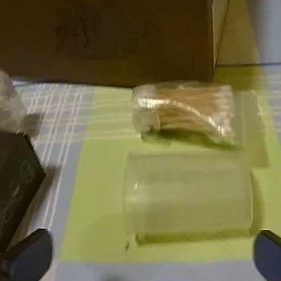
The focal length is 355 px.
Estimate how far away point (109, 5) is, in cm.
22.9
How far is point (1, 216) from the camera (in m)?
0.21
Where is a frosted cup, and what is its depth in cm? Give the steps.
Position in the image: (187, 195)
Opposite edges: (123, 198), (255, 194)
Size in pixels = √((255 − 123)² + (198 − 194)²) = 132 px
True size ≈ 7.5 cm
Depth = focal length × true size ÷ size in pixels = 355 × 7.5 ÷ 132 = 20.2 cm
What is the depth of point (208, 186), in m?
0.20
